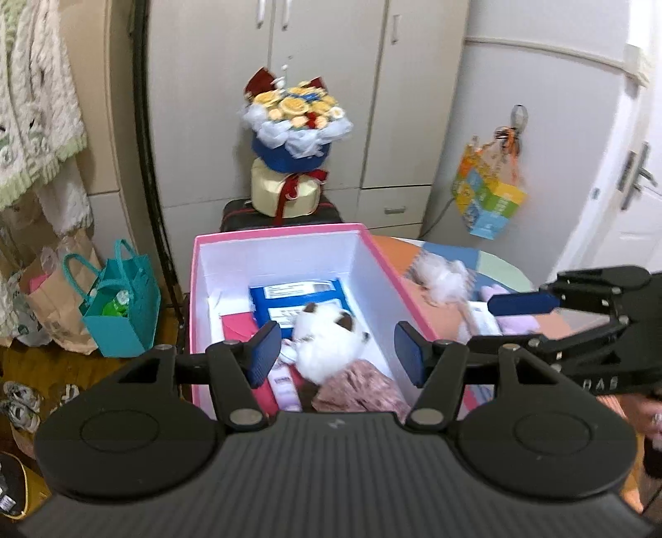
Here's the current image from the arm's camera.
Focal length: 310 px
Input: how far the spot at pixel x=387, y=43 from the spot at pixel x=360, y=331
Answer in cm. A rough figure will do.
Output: 92 cm
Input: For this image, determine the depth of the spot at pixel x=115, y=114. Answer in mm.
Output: 750 mm
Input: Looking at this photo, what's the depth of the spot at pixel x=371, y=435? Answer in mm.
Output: 54 mm
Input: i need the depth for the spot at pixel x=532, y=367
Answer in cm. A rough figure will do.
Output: 7 cm
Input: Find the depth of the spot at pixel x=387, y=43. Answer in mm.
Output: 821 mm
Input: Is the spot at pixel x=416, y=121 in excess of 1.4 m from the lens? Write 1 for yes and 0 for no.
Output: 0
